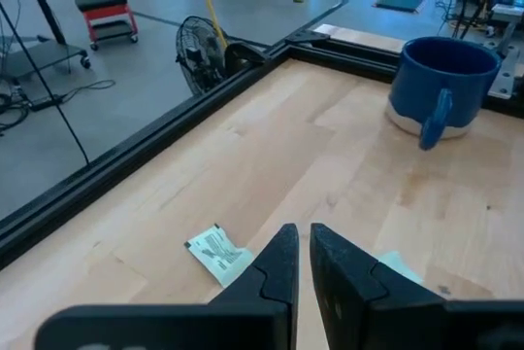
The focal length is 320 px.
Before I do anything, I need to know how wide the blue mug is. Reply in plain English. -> Just about 3.8 inches.
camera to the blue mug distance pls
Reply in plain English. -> Close to 13.0 inches.
